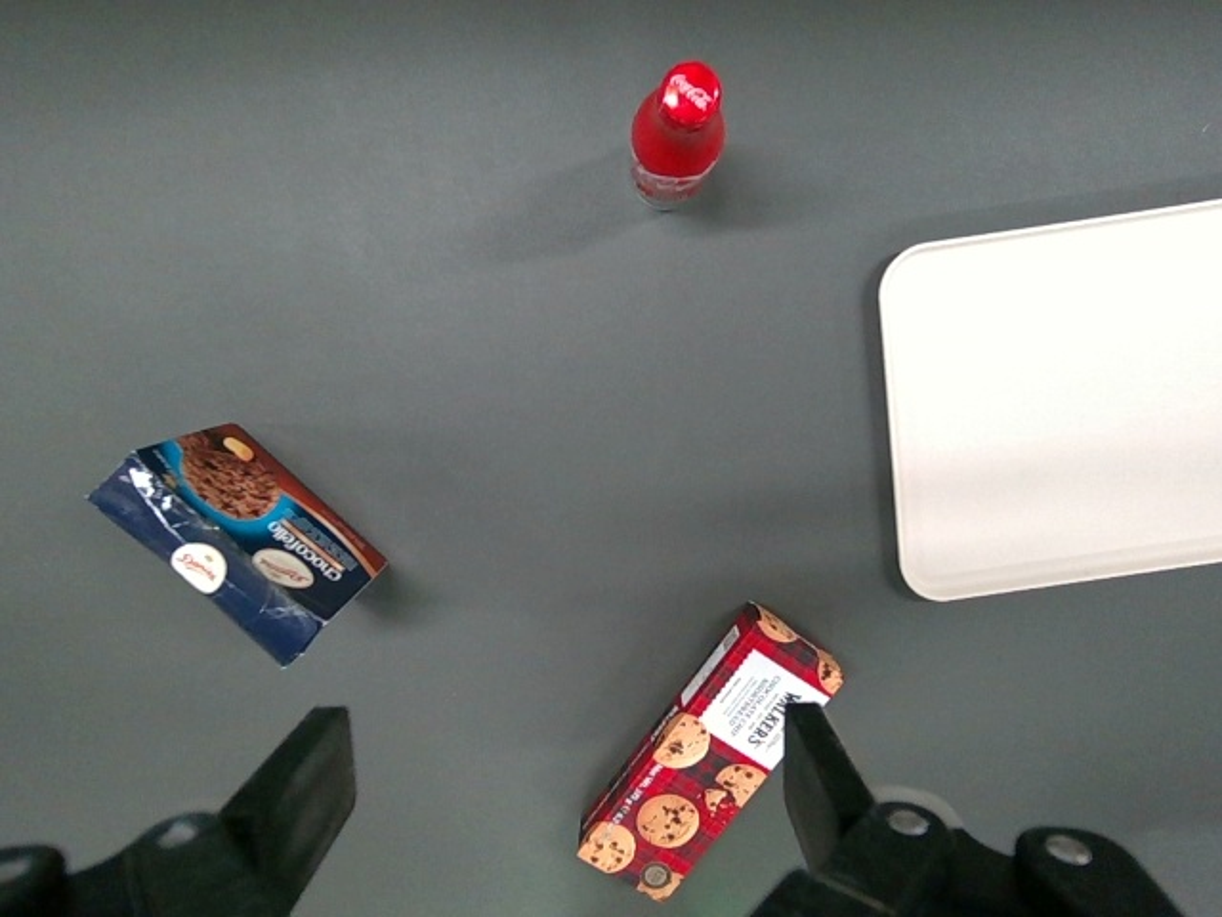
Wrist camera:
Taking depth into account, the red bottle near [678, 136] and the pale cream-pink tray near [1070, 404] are 14.4 inches apart.
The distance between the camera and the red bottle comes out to 13.8 inches.
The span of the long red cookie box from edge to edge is 3.4 inches.
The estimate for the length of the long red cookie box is 9.3 inches.
